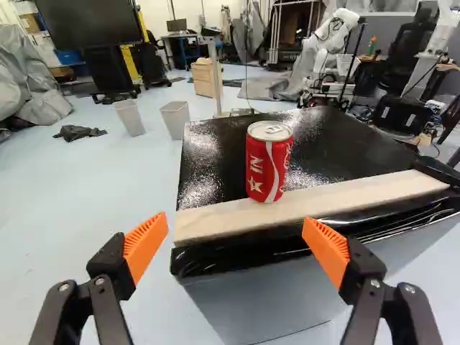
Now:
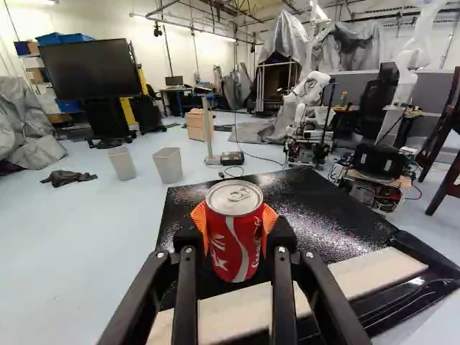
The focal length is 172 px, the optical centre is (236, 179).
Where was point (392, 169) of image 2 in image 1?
[413, 124]
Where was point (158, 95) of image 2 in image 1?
[160, 43]
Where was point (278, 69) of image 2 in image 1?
[297, 10]
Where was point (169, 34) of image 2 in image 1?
out of view
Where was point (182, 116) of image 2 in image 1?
[187, 69]
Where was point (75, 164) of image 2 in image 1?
[83, 120]
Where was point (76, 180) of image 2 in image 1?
[87, 135]
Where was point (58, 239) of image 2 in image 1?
[80, 188]
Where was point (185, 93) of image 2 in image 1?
[190, 41]
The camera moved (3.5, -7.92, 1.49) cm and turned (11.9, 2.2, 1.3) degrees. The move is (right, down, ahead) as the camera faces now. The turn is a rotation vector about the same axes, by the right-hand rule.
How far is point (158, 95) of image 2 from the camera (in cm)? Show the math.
Same point in image 1: (160, 43)
Lens distortion: small
Corrected for the turn = (160, 43) rotated by (-11.9, -2.2, -1.3) degrees = (160, 93)
Disparity in x = 160 - 158 = 2 px, too small to triangulate
Depth ~ 637.8 cm
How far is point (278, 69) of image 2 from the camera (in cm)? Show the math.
Same point in image 1: (297, 10)
Lens distortion: too large to triangulate
Depth ~ 450.7 cm
